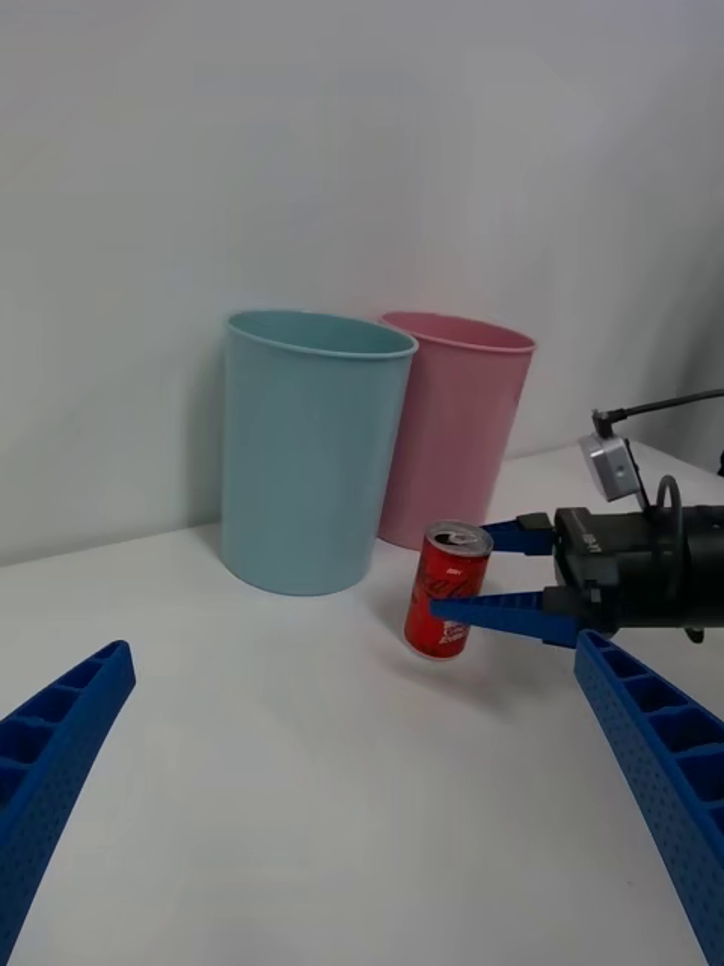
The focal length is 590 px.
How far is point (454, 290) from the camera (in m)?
0.68
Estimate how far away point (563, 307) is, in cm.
82.5
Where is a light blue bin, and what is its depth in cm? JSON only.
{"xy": [309, 427], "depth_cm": 43.3}
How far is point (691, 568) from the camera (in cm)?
32.3
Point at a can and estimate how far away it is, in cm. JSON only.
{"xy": [451, 559], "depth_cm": 40.2}
